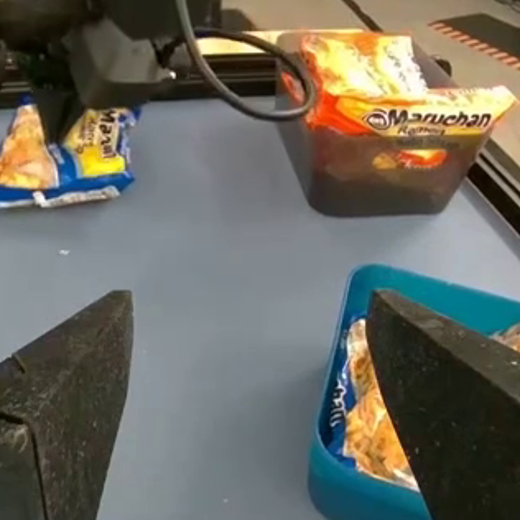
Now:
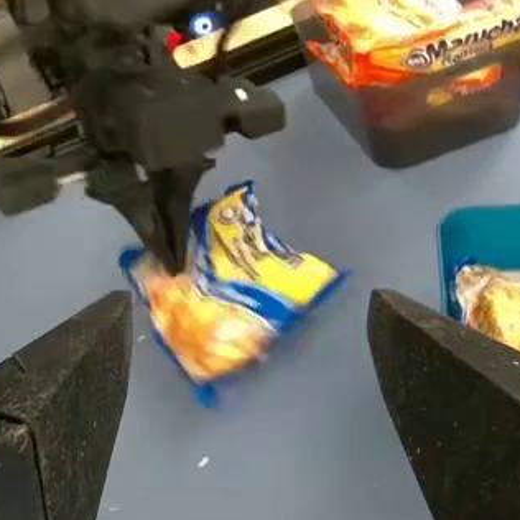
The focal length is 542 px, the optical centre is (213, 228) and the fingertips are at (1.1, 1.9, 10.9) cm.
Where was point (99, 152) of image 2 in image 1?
[47, 76]
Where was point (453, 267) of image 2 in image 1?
[351, 316]
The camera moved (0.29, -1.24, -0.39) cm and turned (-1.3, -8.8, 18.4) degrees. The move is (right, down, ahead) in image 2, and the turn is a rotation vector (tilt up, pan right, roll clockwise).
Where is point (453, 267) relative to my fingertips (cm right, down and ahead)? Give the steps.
In image 1: (351, 316)
Lens distortion: small
With the camera's turn undone = (351, 316) rotated by (1.3, 8.8, -18.4) degrees = (463, 244)
Parallax in y = 244 - 267 = -23 px
Pixels from centre = 244 - 228 = 16 px
Depth = (focal length × move down - pixels from centre × move ahead) / parallax = (542 × (-1.24) - 16 × (-0.39)) / (-23) = (-672.08 - (-6.24)) / (-23) = -665.84 / (-23) = 28.9 cm
Right of the camera = (x - centre x) × depth / focal length = (453 - 213) × 28.9 / 542 = 12.8 cm
Down from the camera = (y - centre y) × depth / focal length = (267 - 228) × 28.9 / 542 = 2.1 cm
From the fingertips = (right, down, depth) - fingertips = (12.8, 2.1, 28.9) - (1.1, 1.9, 10.9) = (11.7, 0.2, 18.0) cm
Between the fingers? no
